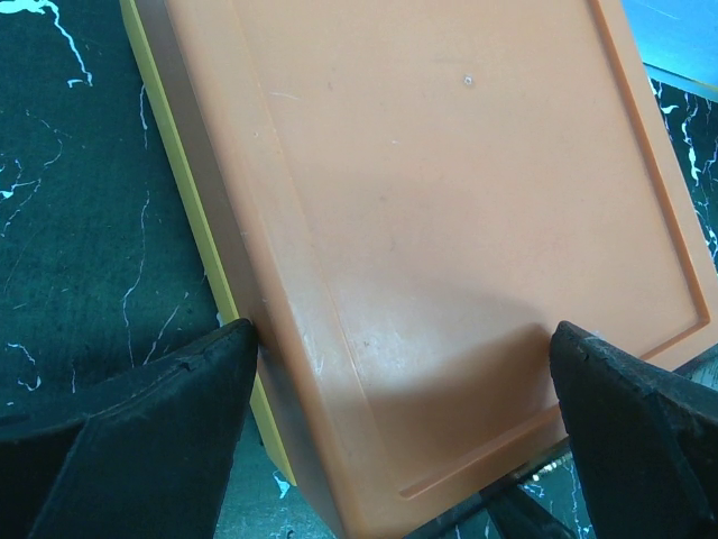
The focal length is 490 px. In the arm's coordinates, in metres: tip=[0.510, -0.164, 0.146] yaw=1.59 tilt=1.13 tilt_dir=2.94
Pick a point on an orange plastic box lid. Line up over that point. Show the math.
Orange plastic box lid: pixel (447, 202)
Where the gripper would land: (402, 331)
Error right in the image ≈ 0.006 m
Error up in the image ≈ 0.036 m
Image right, in the arm's axes = (cos(yaw), sin(yaw)) = (cos(1.59), sin(1.59)) = (-0.019, 1.000)
Image up, in the arm's axes = (-sin(yaw), cos(yaw)) = (-1.000, -0.019)
Move = error right × image right + error up × image up = 0.006 × (-0.019, 1.000) + 0.036 × (-1.000, -0.019) = (-0.036, 0.005) m
Target = tip + move = (0.510, -0.164) + (-0.036, 0.005) = (0.474, -0.159) m
Distance to move = √((-0.036)² + 0.005²) = 0.036 m
Lined up before moving (within 0.02 m)? 0.036 ≥ 0.02, so no
